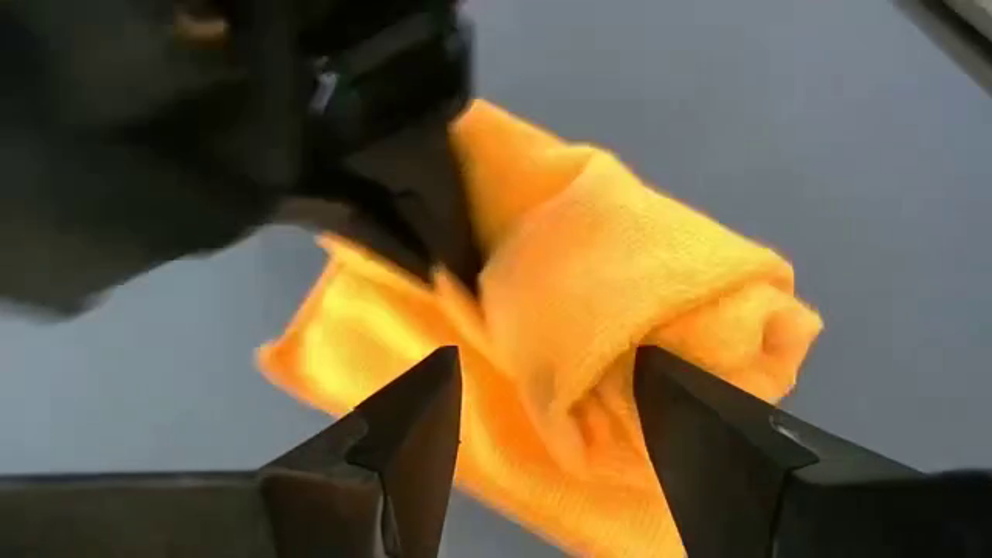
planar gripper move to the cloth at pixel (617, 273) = 1.8 cm to the right, then 1.6 cm up
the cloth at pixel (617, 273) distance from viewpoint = 12.1 cm
